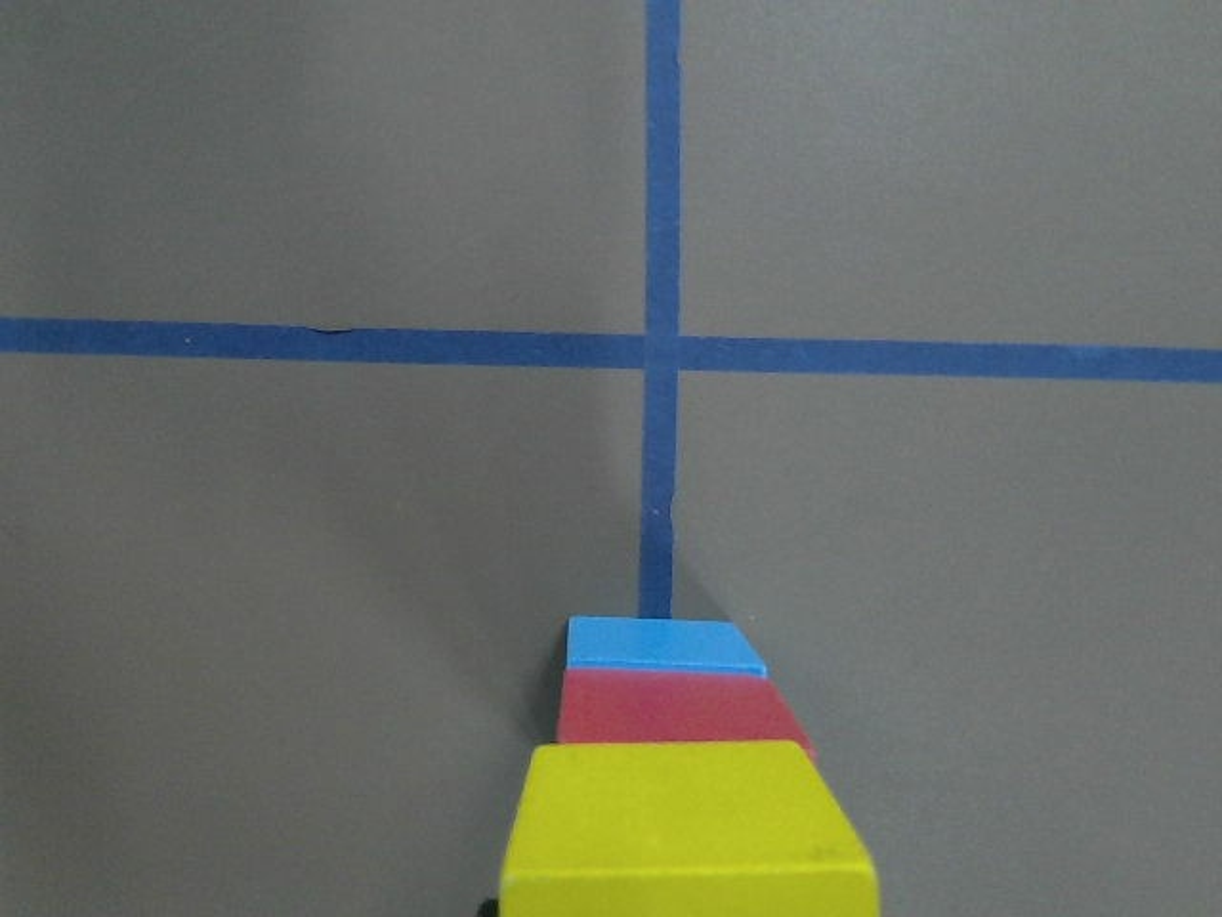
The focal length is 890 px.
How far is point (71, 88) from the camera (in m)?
0.25
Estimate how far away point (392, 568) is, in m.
0.26
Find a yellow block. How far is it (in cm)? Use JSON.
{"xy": [684, 830], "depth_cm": 13.1}
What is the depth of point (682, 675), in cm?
21.3
